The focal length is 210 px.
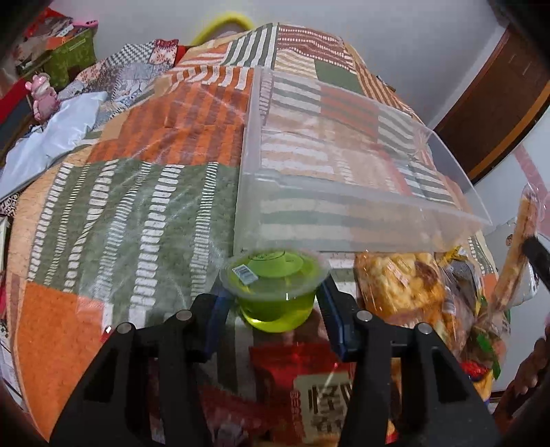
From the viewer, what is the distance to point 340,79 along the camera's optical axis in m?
0.344

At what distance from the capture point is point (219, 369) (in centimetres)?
10.0

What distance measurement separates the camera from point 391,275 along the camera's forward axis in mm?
123

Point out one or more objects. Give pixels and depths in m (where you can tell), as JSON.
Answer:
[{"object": "clear bin", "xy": [343, 220]}, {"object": "green jelly cup", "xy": [275, 292], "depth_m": 0.092}]

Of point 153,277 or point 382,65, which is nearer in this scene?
point 153,277

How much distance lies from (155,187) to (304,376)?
0.541 feet

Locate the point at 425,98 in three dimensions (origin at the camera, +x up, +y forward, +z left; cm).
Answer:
(119.5, 139.6, -145.3)

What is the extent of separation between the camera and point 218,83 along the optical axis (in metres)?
0.248

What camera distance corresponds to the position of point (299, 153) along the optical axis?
21.4 cm

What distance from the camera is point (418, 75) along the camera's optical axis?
3.876ft

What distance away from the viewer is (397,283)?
0.395ft

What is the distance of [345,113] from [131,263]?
0.256 metres

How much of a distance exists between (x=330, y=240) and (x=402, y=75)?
193.8 centimetres

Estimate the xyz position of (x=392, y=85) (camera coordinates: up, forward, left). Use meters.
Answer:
(1.172, 1.326, -1.000)

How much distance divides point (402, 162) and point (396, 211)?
22.4cm

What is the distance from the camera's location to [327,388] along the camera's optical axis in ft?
0.276

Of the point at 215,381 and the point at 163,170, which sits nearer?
the point at 215,381

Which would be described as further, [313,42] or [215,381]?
[313,42]
